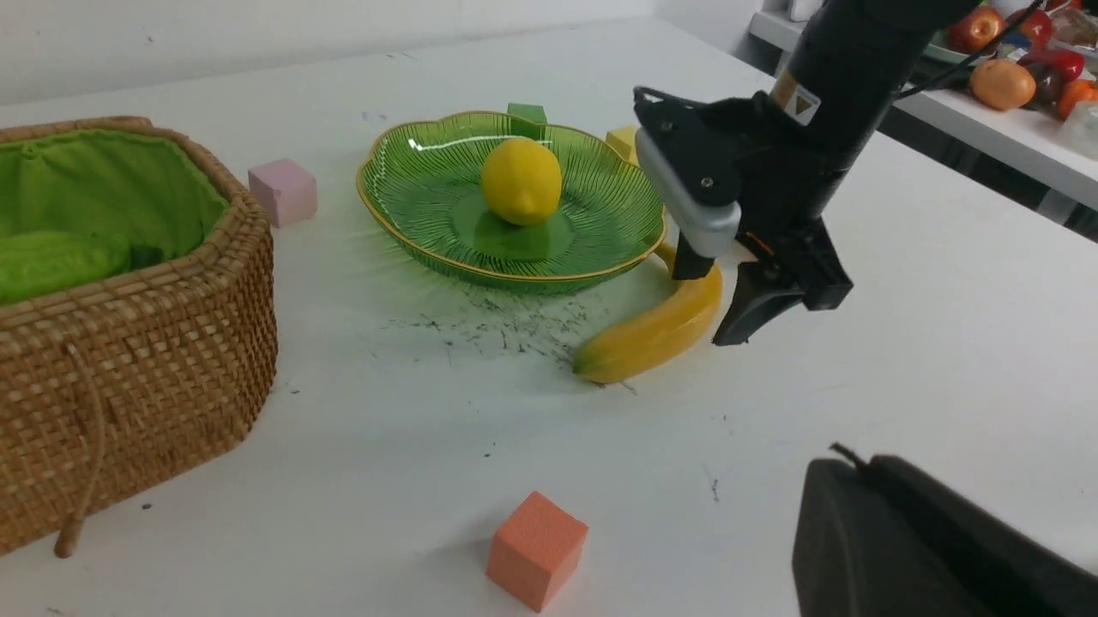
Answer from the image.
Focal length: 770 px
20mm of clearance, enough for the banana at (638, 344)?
no
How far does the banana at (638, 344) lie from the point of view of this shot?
roughly 511mm
